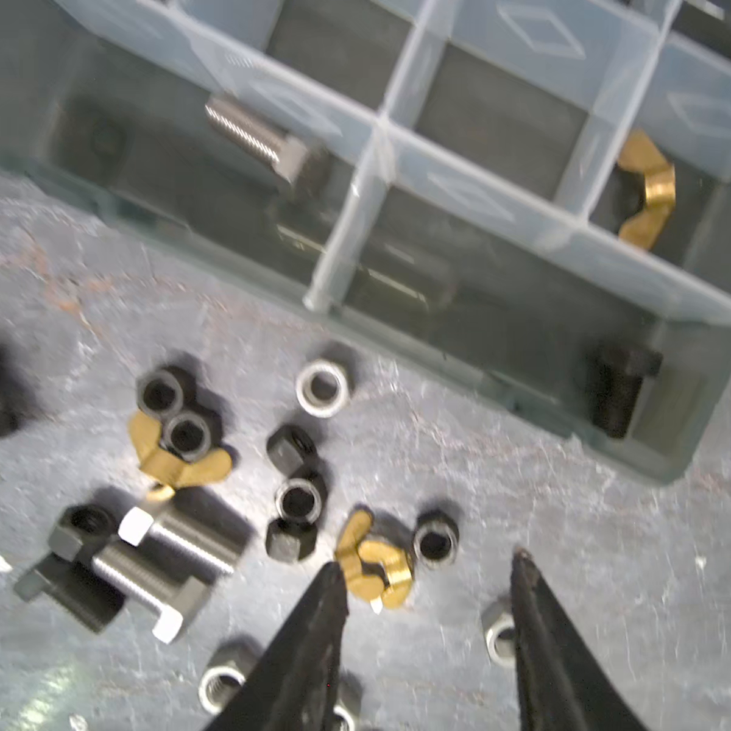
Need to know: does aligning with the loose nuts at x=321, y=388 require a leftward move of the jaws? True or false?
True

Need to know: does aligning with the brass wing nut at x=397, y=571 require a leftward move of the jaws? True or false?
True

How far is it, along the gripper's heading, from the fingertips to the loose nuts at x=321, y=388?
10.8 centimeters

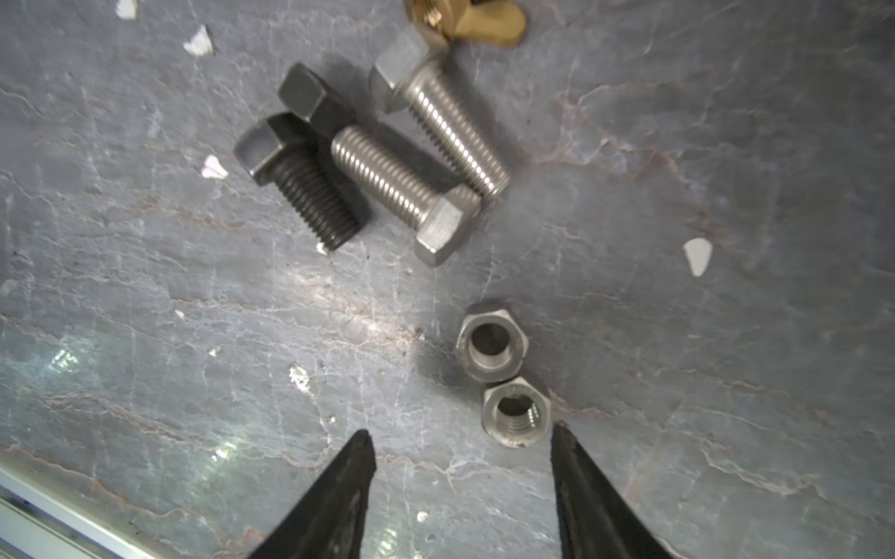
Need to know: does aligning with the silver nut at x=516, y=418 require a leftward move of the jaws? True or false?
False

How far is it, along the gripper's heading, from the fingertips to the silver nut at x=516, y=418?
2.4 centimeters

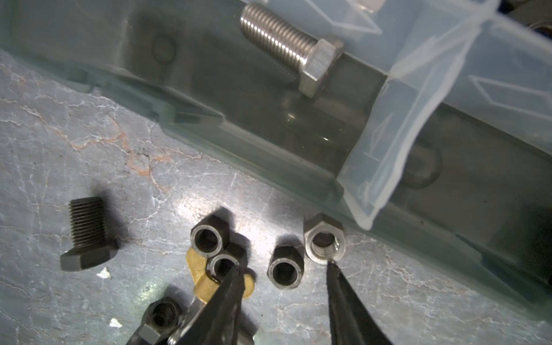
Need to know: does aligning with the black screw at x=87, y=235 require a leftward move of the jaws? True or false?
True

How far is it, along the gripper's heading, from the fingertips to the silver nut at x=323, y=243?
3.1 centimeters

